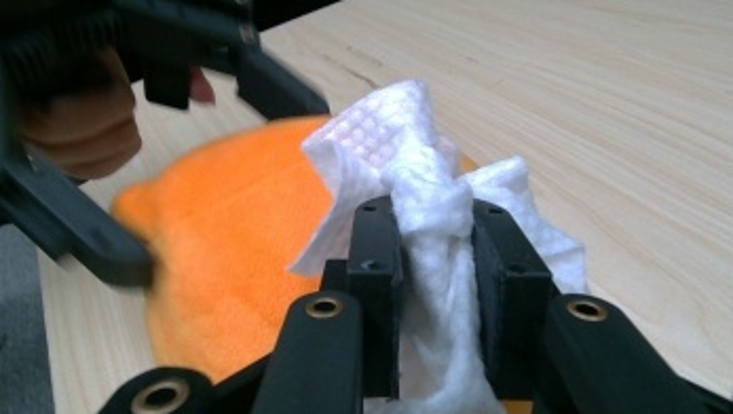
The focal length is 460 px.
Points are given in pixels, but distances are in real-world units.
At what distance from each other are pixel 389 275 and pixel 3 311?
1515mm

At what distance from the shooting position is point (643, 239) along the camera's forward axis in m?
0.221

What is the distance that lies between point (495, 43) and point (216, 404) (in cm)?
40.1

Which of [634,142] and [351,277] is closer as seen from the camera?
[351,277]

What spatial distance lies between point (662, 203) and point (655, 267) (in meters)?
0.045

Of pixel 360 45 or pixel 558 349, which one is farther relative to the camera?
pixel 360 45

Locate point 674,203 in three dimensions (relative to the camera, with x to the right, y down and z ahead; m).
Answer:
(0.162, -0.002, 0.234)

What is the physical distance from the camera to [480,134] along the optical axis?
306 mm

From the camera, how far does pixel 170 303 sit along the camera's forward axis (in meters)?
0.123

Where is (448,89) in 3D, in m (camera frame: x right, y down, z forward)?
(0.064, -0.091, 0.353)

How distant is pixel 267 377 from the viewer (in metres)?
0.054

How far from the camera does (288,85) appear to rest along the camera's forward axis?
166 millimetres

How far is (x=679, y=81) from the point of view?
1.022 ft

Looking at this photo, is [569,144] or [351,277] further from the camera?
[569,144]

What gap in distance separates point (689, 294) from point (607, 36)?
261 mm

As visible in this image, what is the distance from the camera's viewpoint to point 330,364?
0.183 feet

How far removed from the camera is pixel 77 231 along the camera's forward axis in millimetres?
113

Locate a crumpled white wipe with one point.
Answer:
(400, 138)

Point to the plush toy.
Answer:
(218,254)
